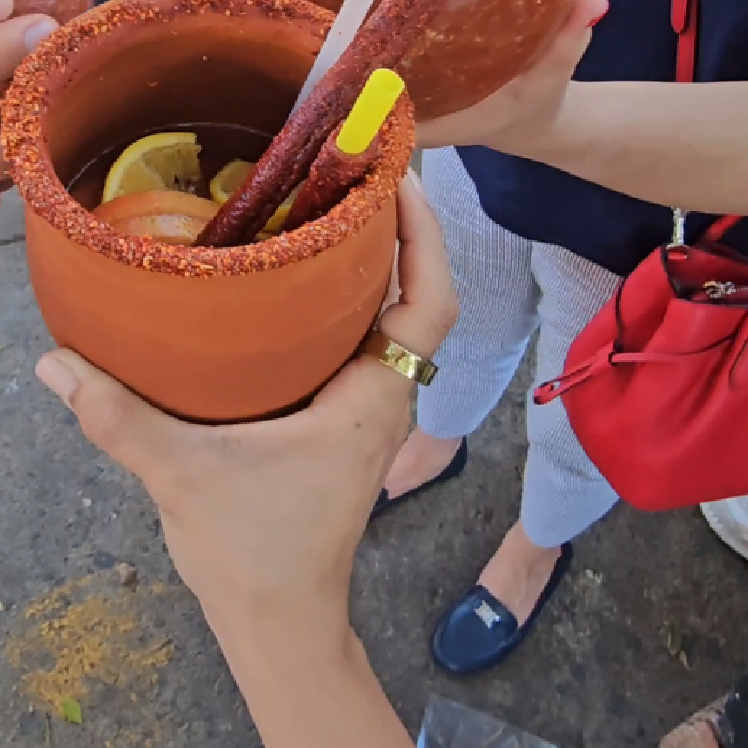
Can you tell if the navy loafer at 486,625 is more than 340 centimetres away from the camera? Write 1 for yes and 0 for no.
0
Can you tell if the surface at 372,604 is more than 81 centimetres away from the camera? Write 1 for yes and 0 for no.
1
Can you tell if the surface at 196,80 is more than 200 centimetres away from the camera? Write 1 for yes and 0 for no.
0
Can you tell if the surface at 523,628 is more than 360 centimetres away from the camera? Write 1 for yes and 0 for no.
0
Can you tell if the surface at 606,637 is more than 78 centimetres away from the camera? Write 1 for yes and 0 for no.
1
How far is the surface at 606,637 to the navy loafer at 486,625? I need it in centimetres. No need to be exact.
approximately 15 centimetres
